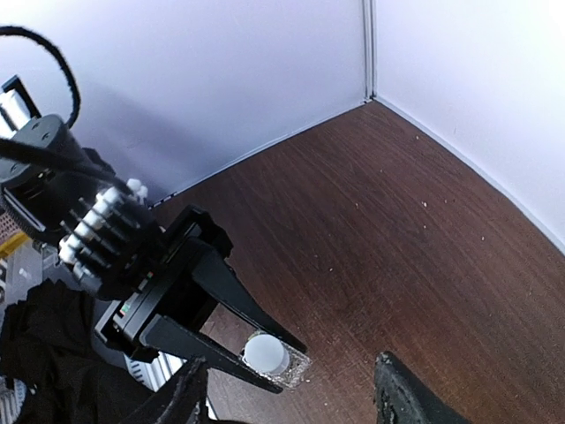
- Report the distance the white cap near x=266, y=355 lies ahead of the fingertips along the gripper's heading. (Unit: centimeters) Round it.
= 3
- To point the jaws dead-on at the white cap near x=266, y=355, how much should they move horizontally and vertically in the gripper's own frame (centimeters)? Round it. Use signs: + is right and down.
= (-1, 3)
